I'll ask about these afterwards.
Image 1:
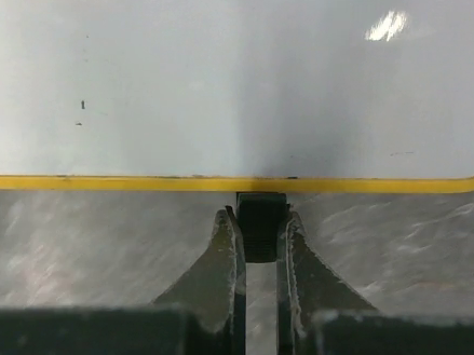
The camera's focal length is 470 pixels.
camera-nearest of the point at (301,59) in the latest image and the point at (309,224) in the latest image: The point at (301,59) in the latest image
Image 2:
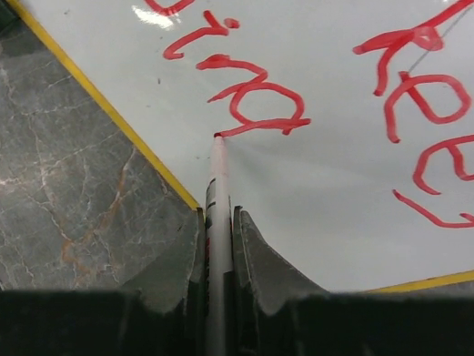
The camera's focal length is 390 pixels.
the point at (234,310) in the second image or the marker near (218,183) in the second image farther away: The marker near (218,183) in the second image
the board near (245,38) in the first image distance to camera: 10.0 cm
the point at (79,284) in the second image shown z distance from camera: 23.9 cm
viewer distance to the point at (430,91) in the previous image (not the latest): 11.0 cm
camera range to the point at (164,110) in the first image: 11.5 cm
